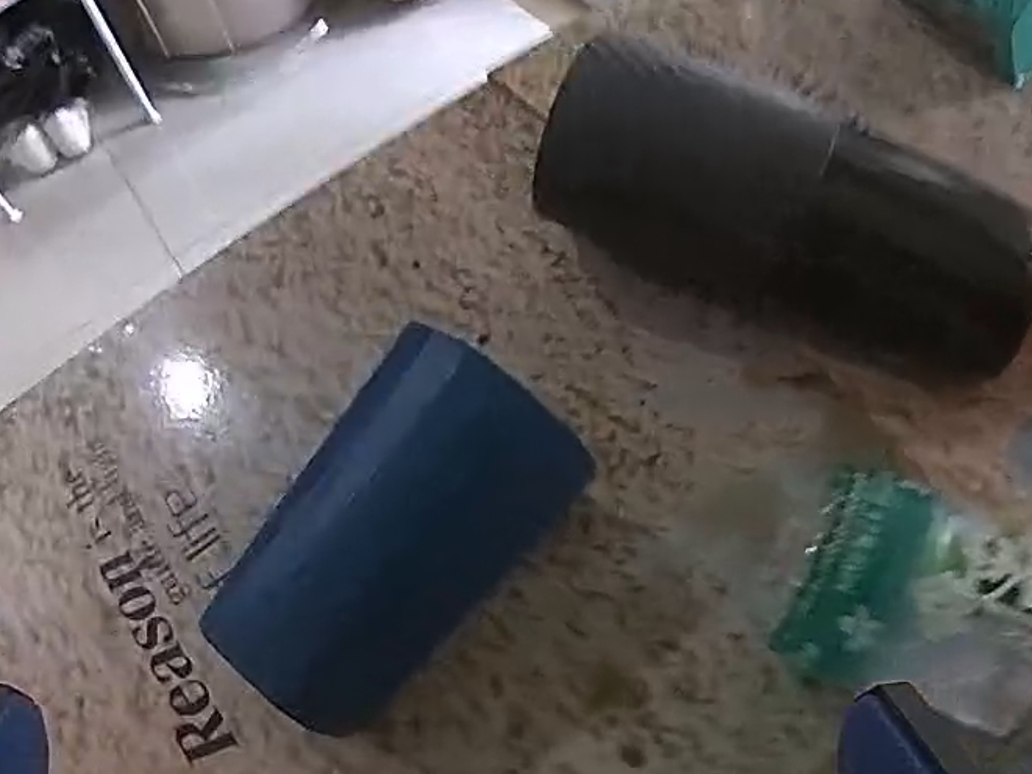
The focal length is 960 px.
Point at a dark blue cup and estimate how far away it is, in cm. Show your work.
Pixel: (398, 529)
Edge pixels: (276, 708), (516, 380)
Apparent size = √((516 − 276)² + (708 − 380)²) = 406 px
True size ≈ 11.6 cm
Distance from the camera = focal length × true size ÷ apparent size = 960 × 11.6 ÷ 406 = 27.4 cm
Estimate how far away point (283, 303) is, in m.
0.388
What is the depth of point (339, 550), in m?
0.268
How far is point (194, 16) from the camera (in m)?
1.478
